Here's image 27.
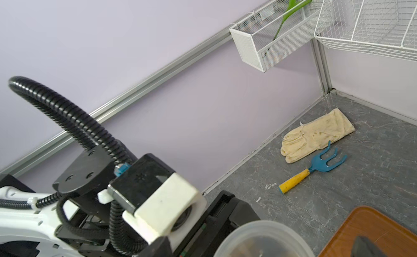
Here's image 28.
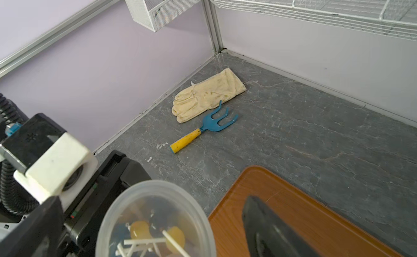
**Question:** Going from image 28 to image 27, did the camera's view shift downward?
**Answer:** No.

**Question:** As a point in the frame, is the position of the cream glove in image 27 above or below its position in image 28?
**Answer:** Below.

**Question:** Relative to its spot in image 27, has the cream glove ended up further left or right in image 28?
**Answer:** Left.

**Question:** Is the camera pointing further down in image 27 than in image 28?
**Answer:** No.

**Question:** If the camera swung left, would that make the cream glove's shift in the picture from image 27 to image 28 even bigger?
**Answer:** No.

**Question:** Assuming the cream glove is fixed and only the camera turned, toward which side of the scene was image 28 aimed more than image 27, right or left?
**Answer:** Right.

